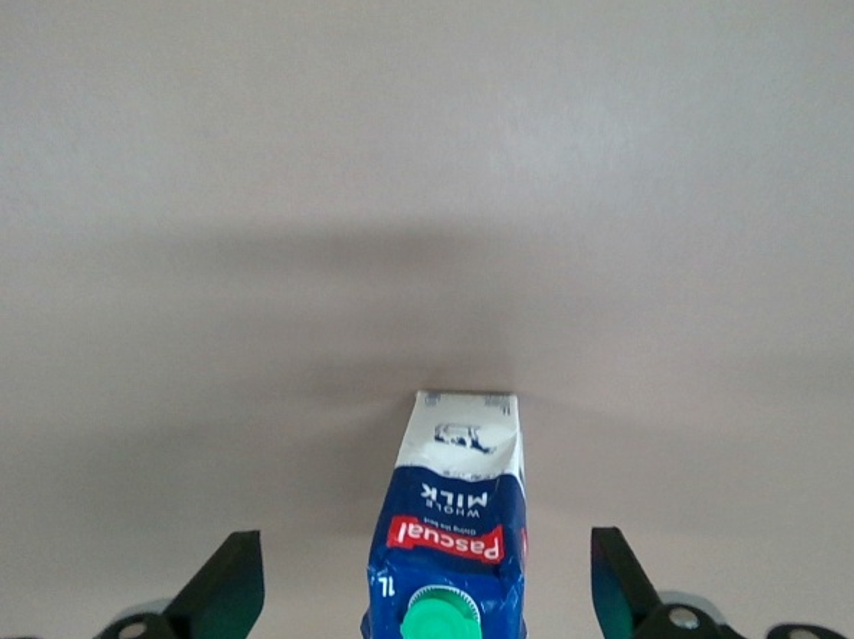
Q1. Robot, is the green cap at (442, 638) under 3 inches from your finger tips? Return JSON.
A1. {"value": false}

